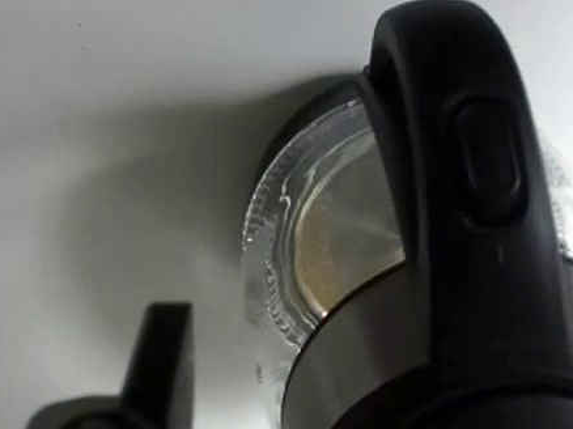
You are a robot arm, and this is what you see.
Is the measured width of the handle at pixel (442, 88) above 7 cm? nope
Answer down or up: on screen, which way is the kettle from the handle? down
Is it left or right that the kettle needs to move in order to be horizontally centred in the image? left
